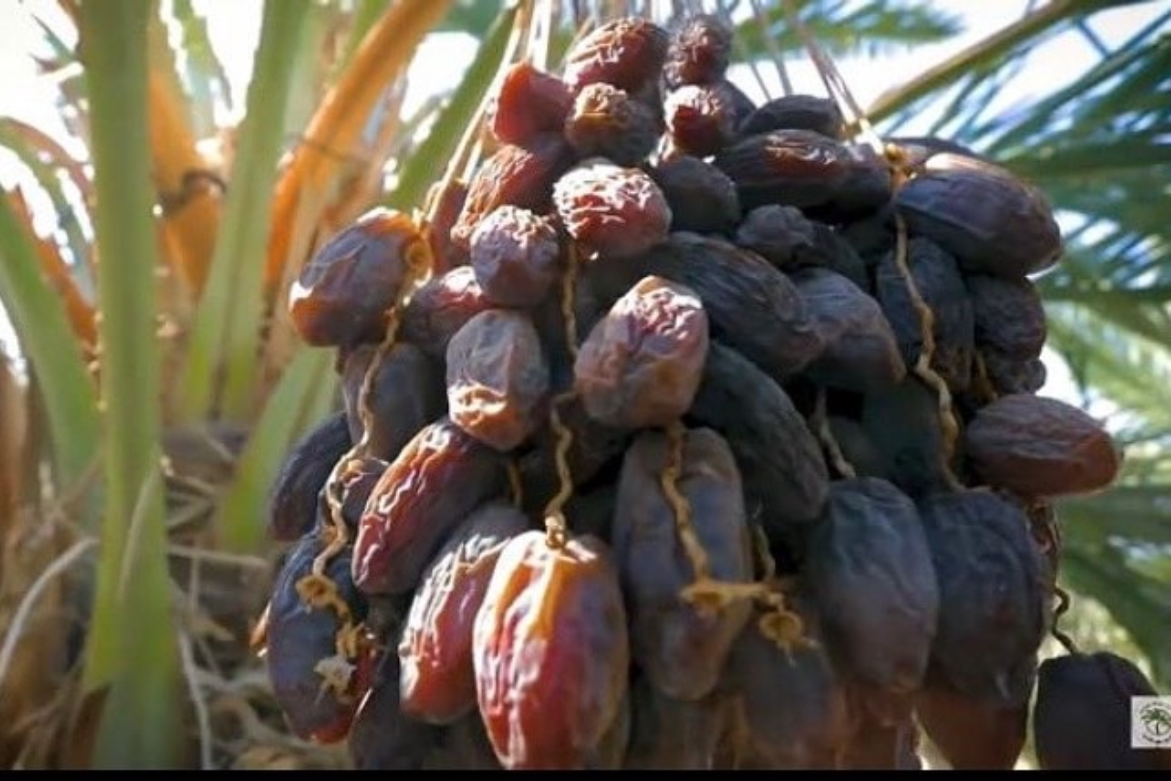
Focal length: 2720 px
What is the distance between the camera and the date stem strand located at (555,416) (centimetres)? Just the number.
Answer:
48.2
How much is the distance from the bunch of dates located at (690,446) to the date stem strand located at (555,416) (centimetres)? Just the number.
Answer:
2.6
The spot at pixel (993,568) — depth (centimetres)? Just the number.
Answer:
48.3
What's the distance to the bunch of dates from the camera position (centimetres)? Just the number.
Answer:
47.4
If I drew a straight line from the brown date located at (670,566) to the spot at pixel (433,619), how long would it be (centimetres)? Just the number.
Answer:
4.3
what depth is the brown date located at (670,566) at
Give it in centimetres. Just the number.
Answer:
46.0
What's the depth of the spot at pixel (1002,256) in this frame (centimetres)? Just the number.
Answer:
53.8
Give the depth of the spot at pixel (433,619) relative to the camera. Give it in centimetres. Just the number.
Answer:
47.1
